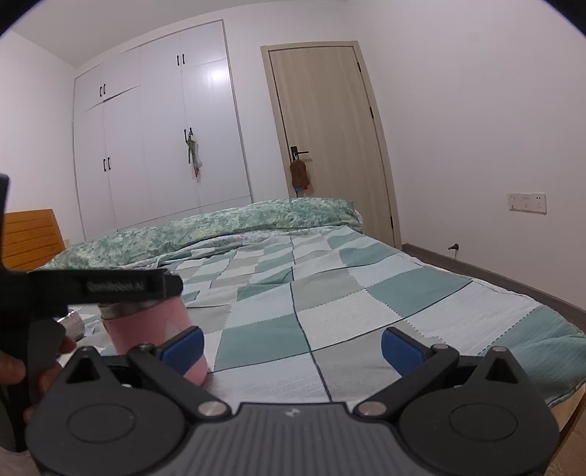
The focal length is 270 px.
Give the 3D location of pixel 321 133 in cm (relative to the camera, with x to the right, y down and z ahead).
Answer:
(21.4, -109.4, 212.7)

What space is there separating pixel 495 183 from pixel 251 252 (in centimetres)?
127.5

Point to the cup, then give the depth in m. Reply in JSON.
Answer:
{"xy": [157, 333], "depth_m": 0.196}

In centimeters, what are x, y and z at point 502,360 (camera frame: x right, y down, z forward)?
(6.8, 3.2, 6.7)

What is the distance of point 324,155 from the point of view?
2167 millimetres

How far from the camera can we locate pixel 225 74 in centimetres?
192.6

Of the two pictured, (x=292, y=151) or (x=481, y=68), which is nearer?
(x=481, y=68)

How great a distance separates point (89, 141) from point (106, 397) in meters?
2.97

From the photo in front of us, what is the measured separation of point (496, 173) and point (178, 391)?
1.56m

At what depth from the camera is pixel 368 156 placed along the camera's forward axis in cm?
220.1

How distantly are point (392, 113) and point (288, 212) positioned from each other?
5.221ft

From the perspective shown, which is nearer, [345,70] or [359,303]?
[359,303]

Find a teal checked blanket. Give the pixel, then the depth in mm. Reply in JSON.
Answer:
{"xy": [329, 293], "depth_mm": 387}

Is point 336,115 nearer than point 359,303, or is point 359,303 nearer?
point 359,303

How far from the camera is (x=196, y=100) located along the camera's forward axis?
6.408 ft

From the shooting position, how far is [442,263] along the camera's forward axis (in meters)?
1.75

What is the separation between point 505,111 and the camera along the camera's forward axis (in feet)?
2.82

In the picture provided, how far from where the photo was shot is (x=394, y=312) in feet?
0.91

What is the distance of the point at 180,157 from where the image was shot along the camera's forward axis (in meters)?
2.05
